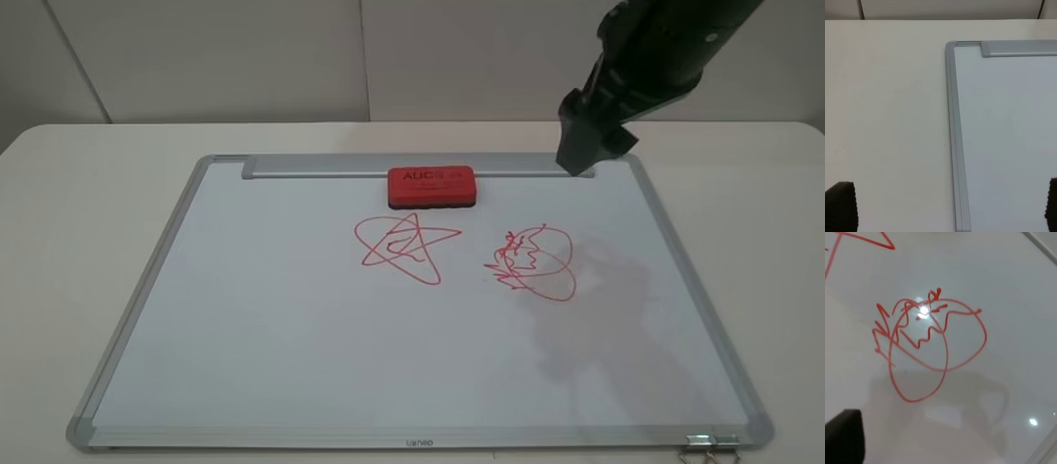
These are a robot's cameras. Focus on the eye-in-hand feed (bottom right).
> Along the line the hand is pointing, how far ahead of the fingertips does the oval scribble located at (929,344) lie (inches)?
approximately 7.0 inches
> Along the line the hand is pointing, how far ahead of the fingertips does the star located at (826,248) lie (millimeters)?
approximately 198 millimeters
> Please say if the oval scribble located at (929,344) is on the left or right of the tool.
left
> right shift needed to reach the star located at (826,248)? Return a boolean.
false
